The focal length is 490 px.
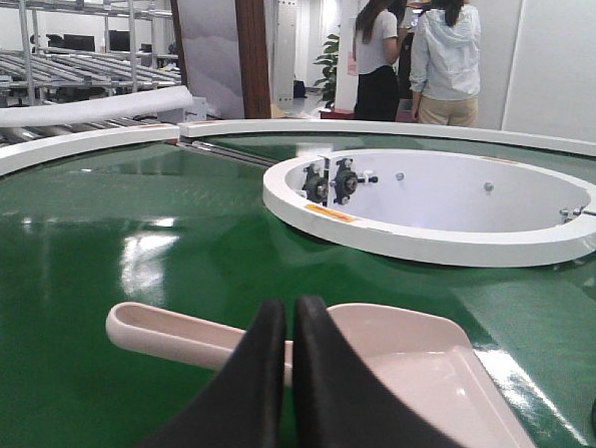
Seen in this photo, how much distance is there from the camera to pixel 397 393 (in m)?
0.387

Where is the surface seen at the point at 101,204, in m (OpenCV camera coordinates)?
(-0.314, -0.031, 0.787)

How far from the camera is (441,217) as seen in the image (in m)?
1.152

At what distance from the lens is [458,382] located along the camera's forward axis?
40.4 centimetres

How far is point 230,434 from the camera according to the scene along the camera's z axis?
0.214 ft

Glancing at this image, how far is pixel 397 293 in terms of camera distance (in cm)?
55.3

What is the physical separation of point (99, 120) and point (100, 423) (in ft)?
4.786

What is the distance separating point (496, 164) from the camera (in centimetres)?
109.6

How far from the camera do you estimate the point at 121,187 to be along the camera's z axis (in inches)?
34.76

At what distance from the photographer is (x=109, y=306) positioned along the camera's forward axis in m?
0.491

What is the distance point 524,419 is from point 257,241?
0.393 meters

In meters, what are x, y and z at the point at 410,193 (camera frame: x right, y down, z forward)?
(0.262, -0.071, 1.167)

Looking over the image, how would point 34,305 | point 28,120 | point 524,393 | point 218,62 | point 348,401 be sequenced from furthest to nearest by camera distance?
point 218,62 → point 28,120 → point 34,305 → point 524,393 → point 348,401

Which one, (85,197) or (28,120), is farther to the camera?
(28,120)

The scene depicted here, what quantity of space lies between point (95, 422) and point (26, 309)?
0.614 feet

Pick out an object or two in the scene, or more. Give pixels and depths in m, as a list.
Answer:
- dustpan [423, 369]: 0.415 m

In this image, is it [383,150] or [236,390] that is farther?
[383,150]
